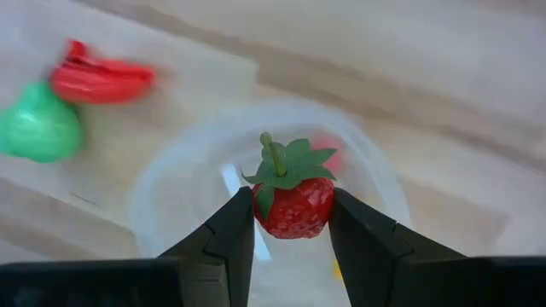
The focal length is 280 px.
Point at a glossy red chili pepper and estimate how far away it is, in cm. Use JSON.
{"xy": [90, 80], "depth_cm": 19.5}
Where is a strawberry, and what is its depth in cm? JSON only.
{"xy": [293, 190], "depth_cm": 9.2}
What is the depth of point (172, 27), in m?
0.194
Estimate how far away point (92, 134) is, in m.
0.232
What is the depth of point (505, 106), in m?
0.169
